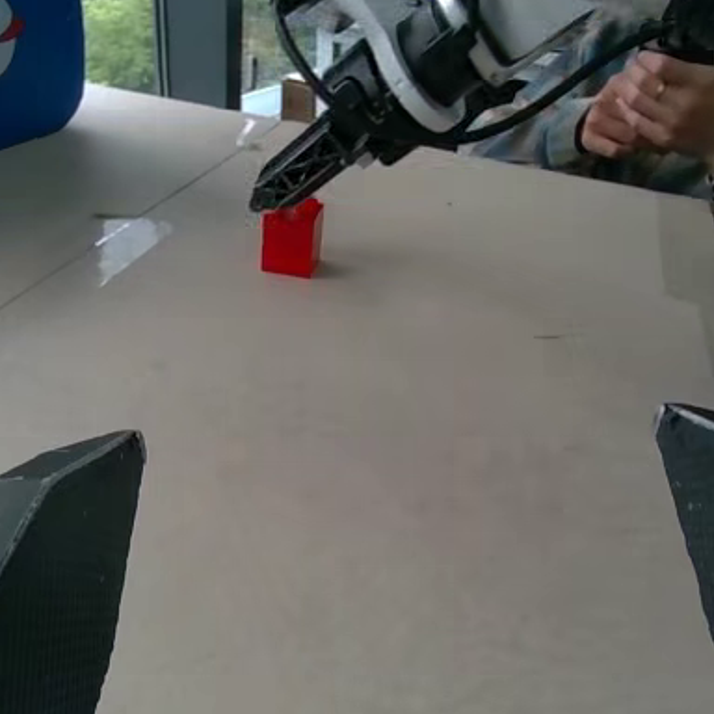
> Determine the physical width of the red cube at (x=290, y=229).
3.2 cm or so.
